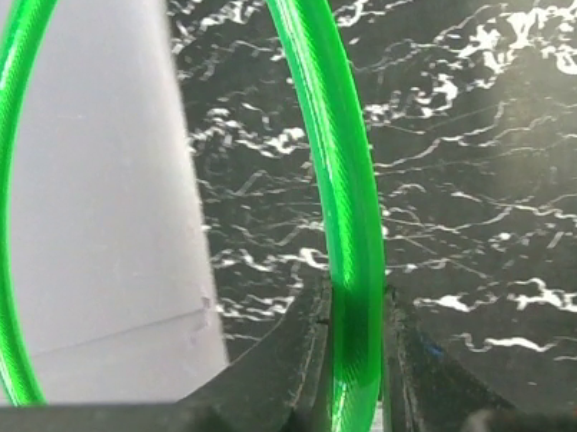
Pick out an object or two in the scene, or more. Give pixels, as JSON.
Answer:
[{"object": "cable", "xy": [354, 329]}]

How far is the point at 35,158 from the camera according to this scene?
0.707 m

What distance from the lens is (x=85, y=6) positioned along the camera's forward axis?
764mm

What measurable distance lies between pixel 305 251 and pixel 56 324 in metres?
0.281

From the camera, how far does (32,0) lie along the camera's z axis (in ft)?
0.682

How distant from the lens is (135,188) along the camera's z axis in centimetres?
78.4

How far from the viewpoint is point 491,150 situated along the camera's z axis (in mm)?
506

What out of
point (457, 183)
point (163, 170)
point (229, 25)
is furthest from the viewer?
point (163, 170)

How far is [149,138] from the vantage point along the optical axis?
80.3 cm

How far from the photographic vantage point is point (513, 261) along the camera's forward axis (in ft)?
1.653

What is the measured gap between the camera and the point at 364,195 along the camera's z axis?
5.26 inches

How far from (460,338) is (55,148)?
1.590 ft

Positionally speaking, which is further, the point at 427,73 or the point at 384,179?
the point at 384,179

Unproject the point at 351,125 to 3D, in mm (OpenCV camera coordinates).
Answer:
(14, -20, 133)

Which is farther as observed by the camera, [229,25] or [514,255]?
[229,25]

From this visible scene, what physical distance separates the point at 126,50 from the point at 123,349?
1.192 ft

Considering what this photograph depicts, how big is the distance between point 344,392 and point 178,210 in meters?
0.698

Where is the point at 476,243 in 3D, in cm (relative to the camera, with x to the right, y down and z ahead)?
(16.5, 2.4, 52.8)
